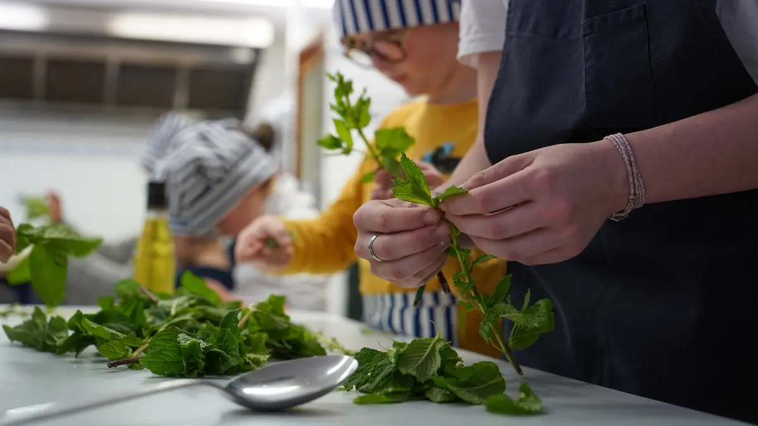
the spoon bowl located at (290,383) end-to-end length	10.0 centimetres
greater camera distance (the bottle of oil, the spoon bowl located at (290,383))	The bottle of oil
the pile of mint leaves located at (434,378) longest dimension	14.1 centimetres
